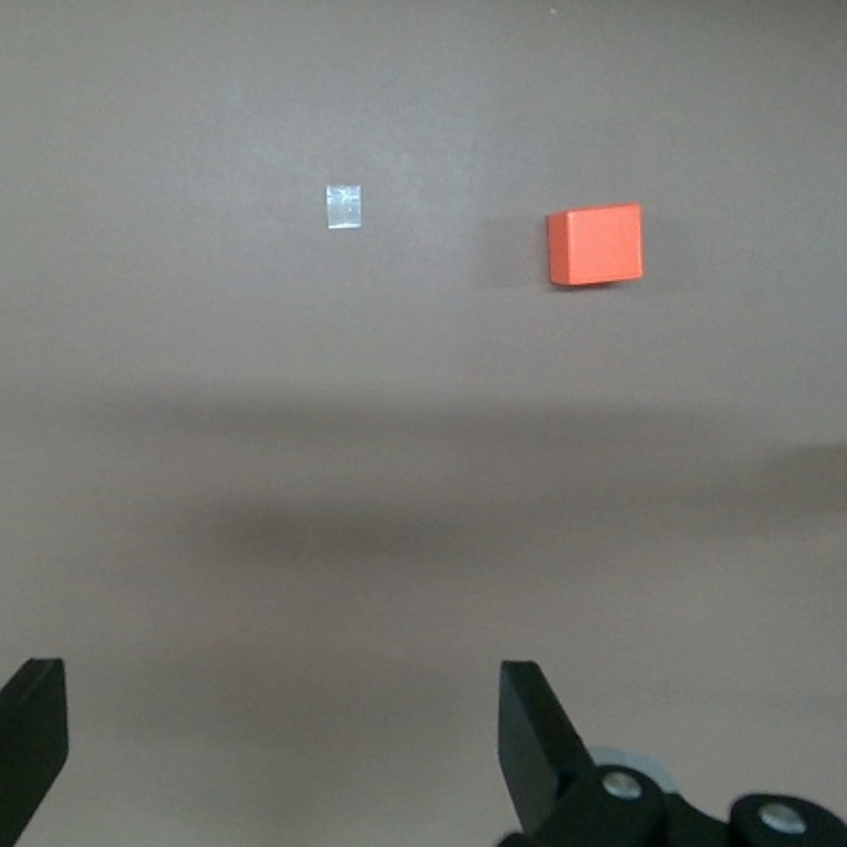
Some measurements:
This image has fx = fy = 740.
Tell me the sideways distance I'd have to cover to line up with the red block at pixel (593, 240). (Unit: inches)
Roughly 7.2 in to the right.
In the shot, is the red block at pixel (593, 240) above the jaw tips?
Yes.
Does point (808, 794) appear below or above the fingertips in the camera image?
In the camera image, point (808, 794) is below the fingertips.
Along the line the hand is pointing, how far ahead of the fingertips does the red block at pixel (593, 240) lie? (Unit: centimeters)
Approximately 33.0 cm.
